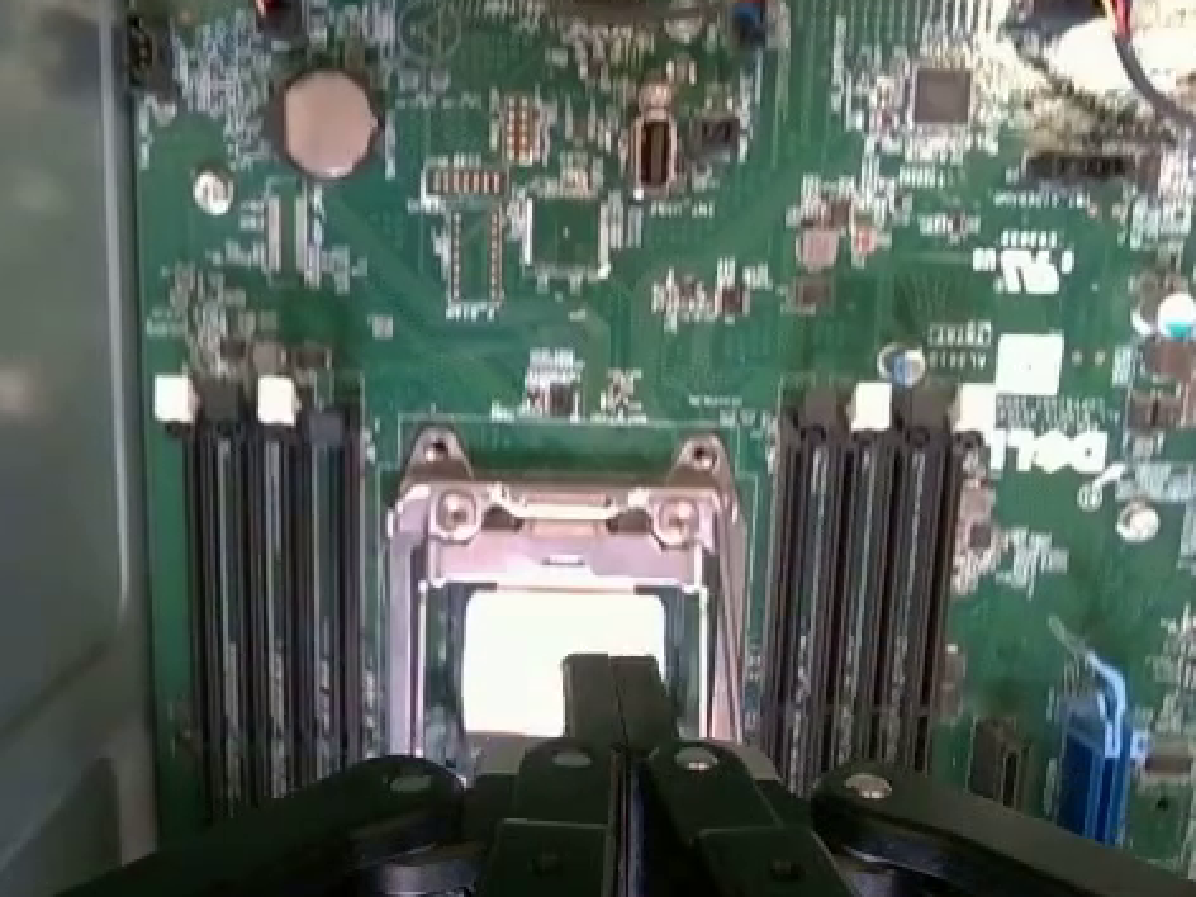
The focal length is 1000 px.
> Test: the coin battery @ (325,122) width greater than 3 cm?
No
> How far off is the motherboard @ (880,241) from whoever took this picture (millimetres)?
About 200 mm
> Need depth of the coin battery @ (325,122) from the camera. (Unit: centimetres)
About 19.5 cm
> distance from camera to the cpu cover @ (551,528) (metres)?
About 0.206 m
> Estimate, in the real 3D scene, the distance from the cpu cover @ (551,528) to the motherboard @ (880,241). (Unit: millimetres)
About 88 mm
